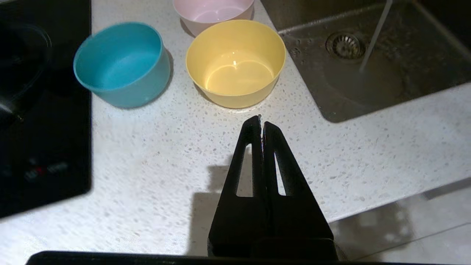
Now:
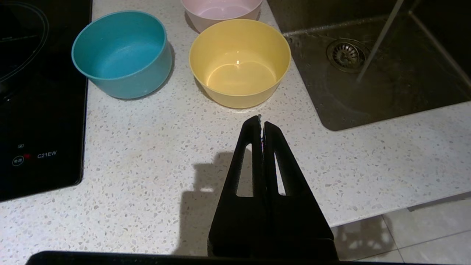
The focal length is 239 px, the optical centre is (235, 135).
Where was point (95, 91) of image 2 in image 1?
[98, 102]
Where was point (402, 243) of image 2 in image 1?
[421, 233]
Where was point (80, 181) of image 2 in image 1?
[90, 190]
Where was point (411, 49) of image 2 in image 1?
[413, 34]
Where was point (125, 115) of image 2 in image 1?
[129, 123]
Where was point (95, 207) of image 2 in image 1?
[106, 214]
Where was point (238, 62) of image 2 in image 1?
[235, 62]
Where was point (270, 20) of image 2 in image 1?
[264, 18]
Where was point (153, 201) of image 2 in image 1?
[161, 205]
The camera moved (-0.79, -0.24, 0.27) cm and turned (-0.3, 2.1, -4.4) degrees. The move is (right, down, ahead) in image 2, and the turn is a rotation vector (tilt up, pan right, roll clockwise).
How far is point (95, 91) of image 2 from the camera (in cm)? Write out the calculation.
Same point in image 1: (98, 102)
Lens distortion: small
Without the rotation = (98, 102) rotated by (0.3, -2.1, 4.4) degrees = (89, 89)
Shift in x = 89 - 95 = -6 px, too small to triangulate
Depth ≈ 30.9 cm
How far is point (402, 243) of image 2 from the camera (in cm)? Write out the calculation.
Same point in image 1: (421, 233)
Lens distortion: small
Without the rotation = (421, 233) rotated by (0.3, -2.1, 4.4) degrees = (399, 242)
Shift in x = 399 - 402 = -3 px, too small to triangulate
Depth ≈ 92.2 cm
